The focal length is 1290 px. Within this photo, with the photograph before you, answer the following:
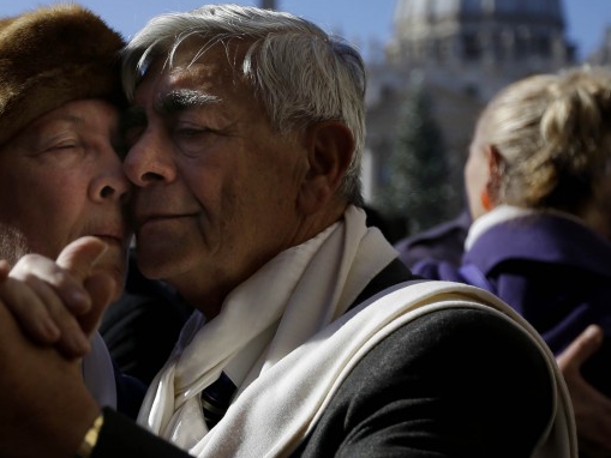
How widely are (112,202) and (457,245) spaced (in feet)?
5.15

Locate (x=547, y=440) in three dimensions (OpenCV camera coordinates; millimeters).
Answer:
(215, 188, 1148)

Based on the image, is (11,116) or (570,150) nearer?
(11,116)

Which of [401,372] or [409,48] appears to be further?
[409,48]

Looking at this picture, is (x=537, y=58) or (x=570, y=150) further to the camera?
(x=537, y=58)

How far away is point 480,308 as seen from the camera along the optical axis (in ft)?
3.57

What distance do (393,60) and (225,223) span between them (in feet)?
212

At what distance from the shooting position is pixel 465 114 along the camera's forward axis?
57.5 meters

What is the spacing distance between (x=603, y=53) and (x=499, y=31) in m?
8.62

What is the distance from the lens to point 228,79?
50.3 inches

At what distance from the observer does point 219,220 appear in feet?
4.18

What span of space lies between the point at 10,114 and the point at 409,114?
42366 mm

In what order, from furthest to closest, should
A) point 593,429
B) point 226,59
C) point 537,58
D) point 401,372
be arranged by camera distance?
point 537,58, point 593,429, point 226,59, point 401,372

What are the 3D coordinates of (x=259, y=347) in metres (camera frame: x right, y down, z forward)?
(-0.04, 0.11, 1.24)

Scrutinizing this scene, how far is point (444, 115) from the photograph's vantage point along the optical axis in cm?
5770

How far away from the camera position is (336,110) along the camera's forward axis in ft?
4.34

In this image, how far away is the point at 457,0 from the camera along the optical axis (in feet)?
233

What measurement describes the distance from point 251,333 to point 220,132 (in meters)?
0.20

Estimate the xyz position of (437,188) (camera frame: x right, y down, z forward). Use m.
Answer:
(4.38, -1.33, 43.15)

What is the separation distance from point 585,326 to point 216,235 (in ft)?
2.79

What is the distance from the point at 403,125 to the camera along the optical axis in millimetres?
43554

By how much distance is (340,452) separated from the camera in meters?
1.05

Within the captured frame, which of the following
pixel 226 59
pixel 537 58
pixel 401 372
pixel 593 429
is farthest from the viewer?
pixel 537 58
